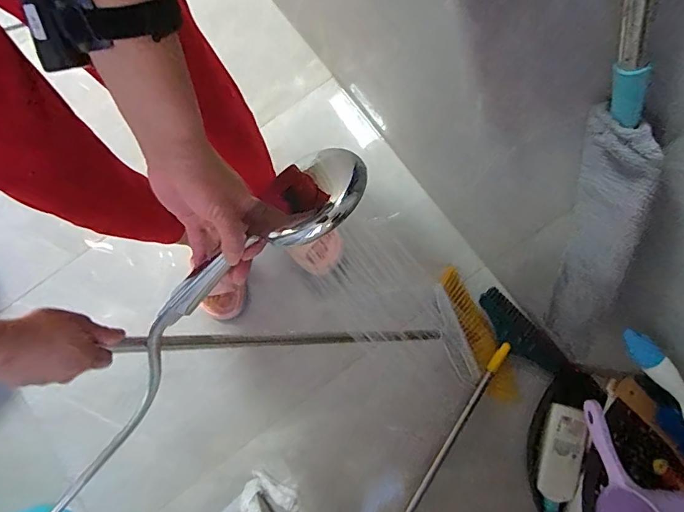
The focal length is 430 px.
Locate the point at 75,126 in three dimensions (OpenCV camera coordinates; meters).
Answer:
(-0.355, -0.173, 0.593)

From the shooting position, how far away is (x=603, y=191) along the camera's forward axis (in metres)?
0.402

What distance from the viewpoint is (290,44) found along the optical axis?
110.5 cm

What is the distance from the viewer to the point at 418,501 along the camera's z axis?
0.923m

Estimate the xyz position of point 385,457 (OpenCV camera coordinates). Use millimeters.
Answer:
(92, 426, 911)

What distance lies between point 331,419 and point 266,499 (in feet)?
0.684

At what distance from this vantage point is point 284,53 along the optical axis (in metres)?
1.095

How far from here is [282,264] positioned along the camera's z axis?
38.31 inches

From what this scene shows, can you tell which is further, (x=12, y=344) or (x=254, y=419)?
(x=254, y=419)

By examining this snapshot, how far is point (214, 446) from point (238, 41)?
94.9cm

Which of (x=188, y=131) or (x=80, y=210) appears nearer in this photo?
(x=188, y=131)

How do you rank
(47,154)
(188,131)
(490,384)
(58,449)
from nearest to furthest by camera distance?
1. (188,131)
2. (47,154)
3. (490,384)
4. (58,449)

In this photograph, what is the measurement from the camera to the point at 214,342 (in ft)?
1.890

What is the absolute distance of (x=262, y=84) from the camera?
105.4cm

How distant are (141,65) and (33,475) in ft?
3.395

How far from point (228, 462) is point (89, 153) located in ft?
2.230

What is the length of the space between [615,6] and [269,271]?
799 mm

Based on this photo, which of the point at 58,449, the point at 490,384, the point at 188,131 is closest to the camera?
the point at 188,131

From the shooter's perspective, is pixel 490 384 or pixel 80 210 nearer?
pixel 80 210

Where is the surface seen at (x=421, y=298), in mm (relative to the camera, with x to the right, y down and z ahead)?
(175, 93, 947)

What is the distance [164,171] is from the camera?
15.35 inches

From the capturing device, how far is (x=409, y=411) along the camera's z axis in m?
0.910

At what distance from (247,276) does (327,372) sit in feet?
0.909
